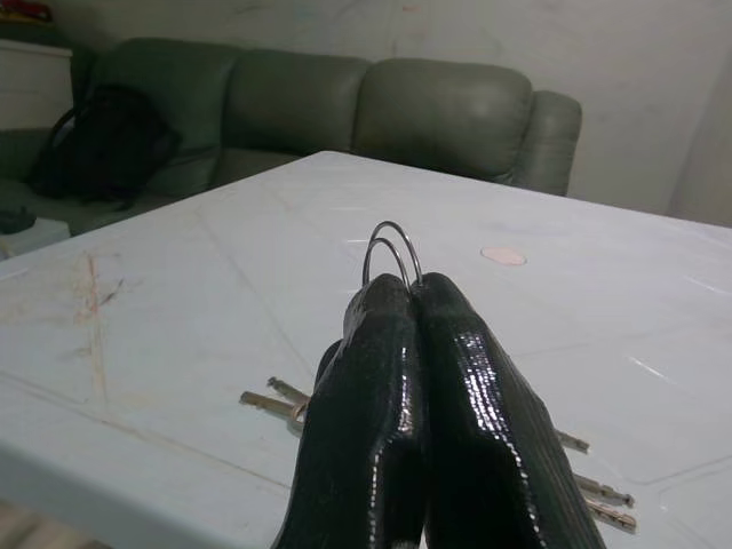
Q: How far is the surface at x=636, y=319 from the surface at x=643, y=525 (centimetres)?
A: Roughly 22.7 cm.
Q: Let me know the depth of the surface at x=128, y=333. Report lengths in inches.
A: Estimated at 11.7 in.
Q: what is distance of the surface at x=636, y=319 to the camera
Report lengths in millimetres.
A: Roughly 393 mm.
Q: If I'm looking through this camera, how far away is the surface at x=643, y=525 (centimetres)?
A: Somewhere near 20.6 cm.
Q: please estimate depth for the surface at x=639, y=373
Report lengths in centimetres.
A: 31.7 cm or so.
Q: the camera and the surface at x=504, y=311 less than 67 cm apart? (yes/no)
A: Yes
